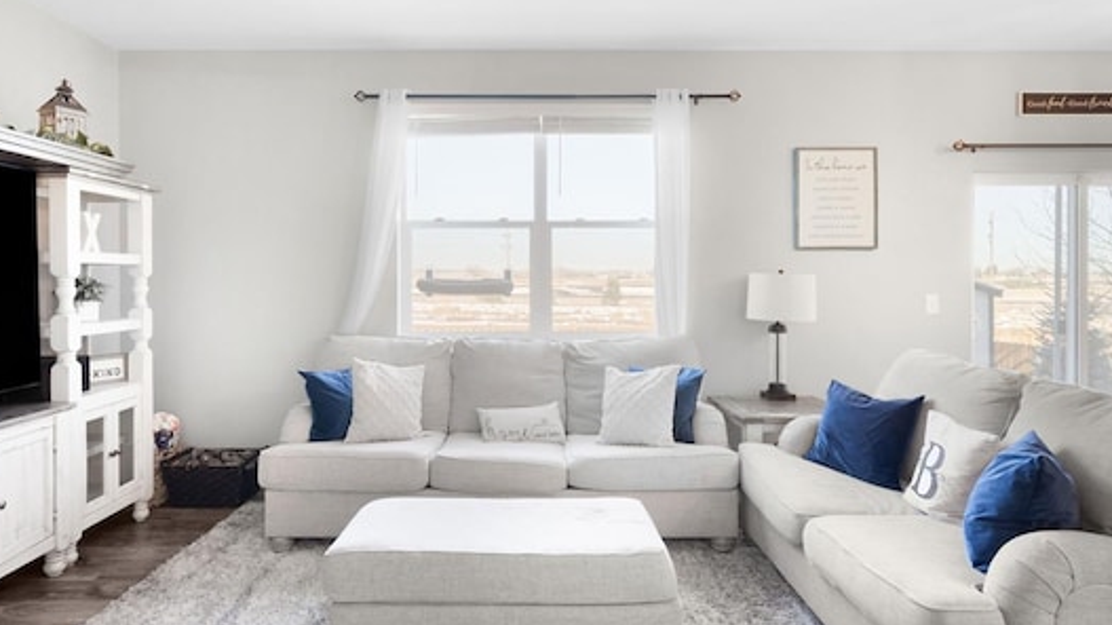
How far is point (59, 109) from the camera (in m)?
3.17
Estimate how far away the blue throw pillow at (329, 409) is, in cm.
338.6
